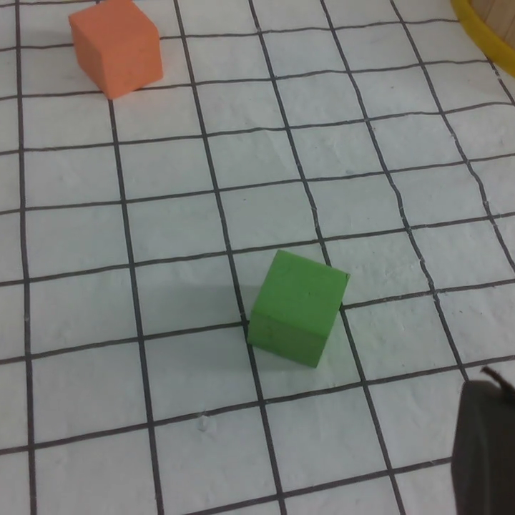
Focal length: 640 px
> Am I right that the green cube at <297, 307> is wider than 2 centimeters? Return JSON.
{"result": true}
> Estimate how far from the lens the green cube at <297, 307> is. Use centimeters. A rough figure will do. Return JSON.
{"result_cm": 27}
